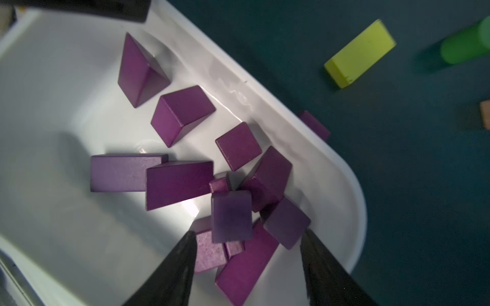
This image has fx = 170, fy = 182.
Suppose you tipped the photo onto its side so its top edge faced right. Which of the blurred purple brick located at (231,216) or the lime block located at (360,52) would sit nearer the right edge?
Answer: The lime block
If a laser pointer held at the blurred purple brick located at (231,216) put its dot on the lime block located at (360,52), in which direction across the image was it shining, left or right?
Answer: Right
Looking from the camera, where would a wedge on the blurred purple brick located at (231,216) stop it from drifting sideways into the lime block located at (360,52), right or left?
Answer: Right
